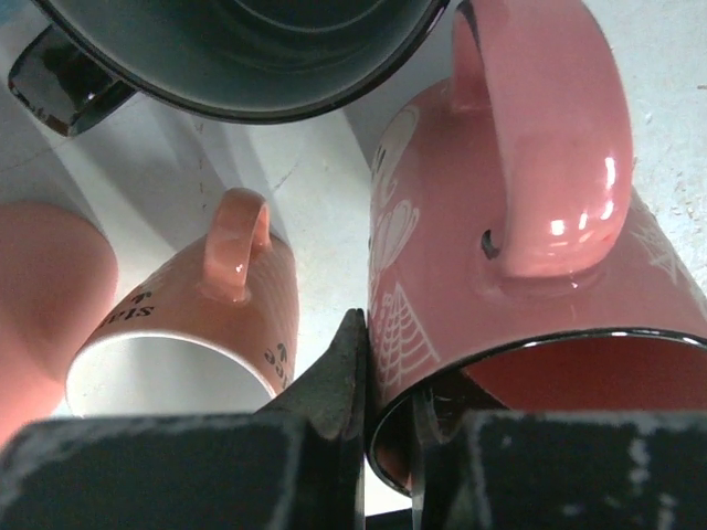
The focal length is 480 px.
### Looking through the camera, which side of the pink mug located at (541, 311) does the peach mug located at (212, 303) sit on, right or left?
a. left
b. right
a

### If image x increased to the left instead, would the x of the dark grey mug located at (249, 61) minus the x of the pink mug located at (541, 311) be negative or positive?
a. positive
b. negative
a

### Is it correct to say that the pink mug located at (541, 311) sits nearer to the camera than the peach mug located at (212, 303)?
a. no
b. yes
b

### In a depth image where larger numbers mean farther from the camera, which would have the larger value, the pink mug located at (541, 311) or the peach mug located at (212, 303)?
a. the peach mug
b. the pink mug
a

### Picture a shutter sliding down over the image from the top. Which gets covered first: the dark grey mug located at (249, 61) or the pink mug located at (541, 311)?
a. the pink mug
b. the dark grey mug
b

